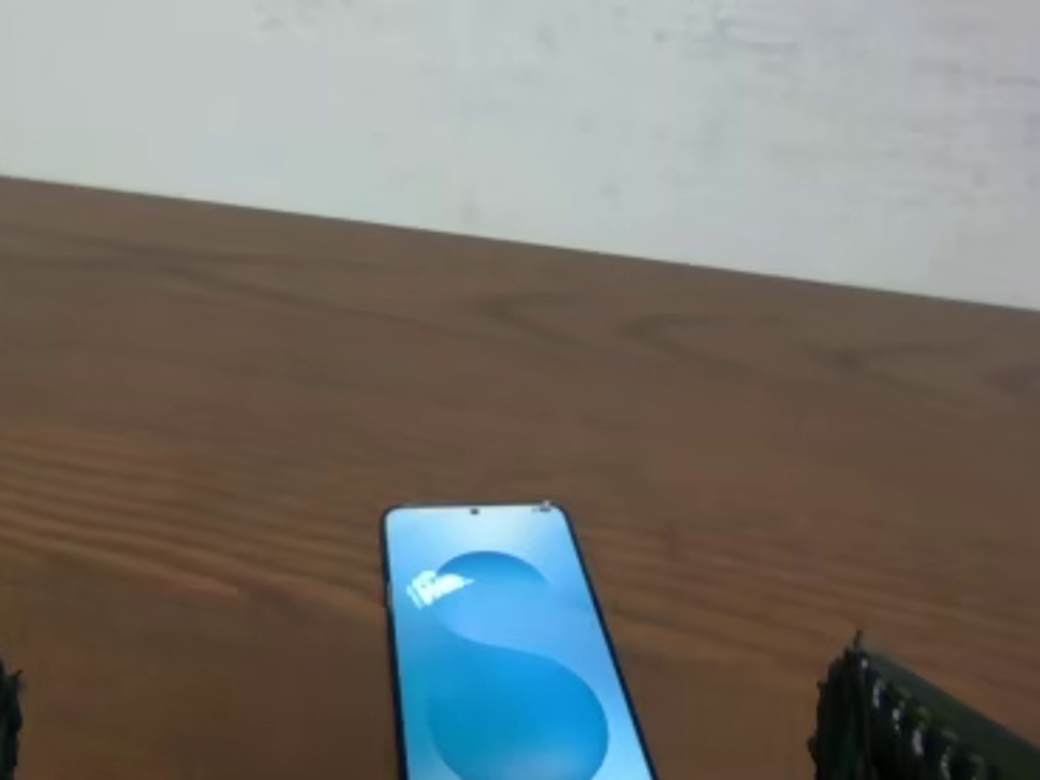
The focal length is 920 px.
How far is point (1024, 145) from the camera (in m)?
0.539
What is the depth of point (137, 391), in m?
0.434
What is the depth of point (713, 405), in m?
0.461
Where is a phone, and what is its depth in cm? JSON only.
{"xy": [527, 778], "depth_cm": 26.5}
